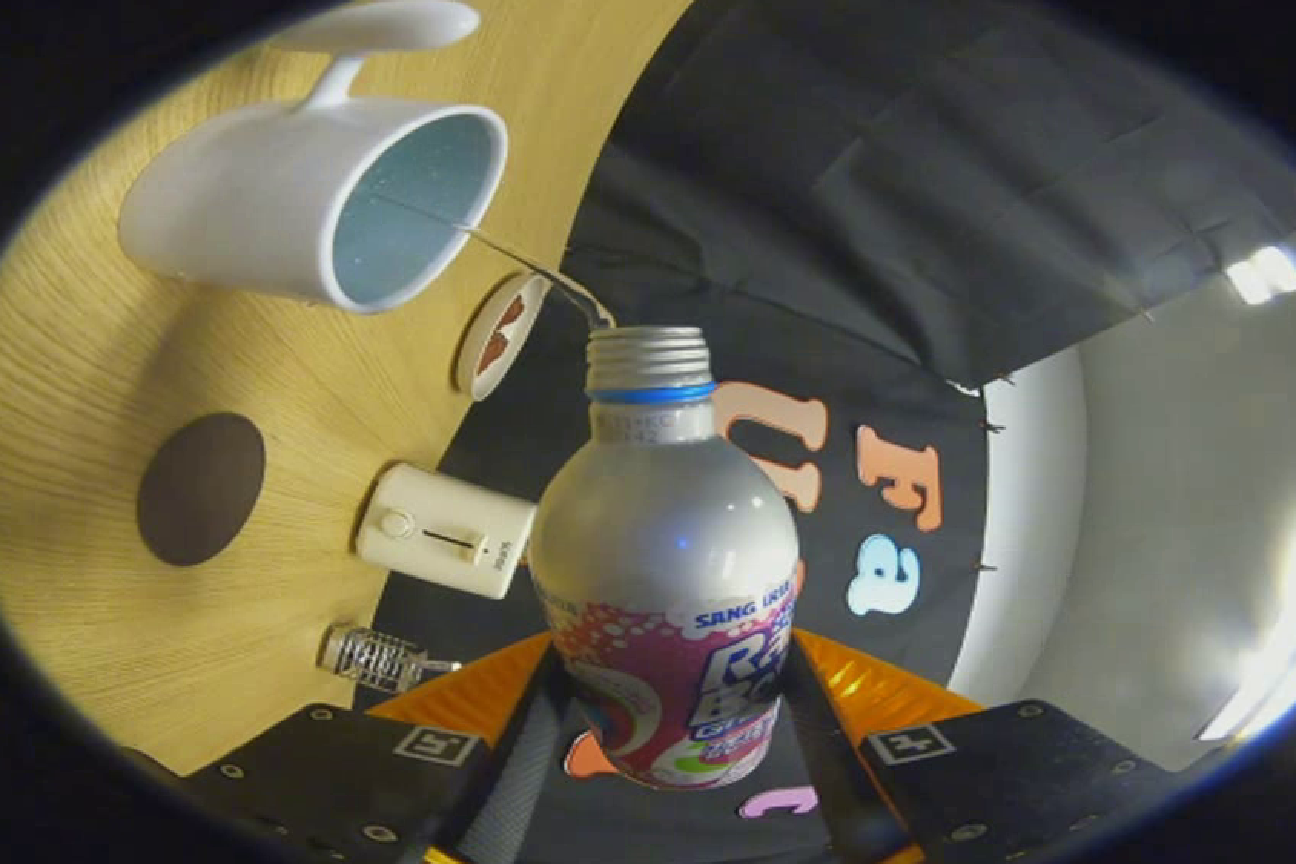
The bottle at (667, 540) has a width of 5.9 centimeters.
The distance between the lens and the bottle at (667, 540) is 9.6 centimeters.
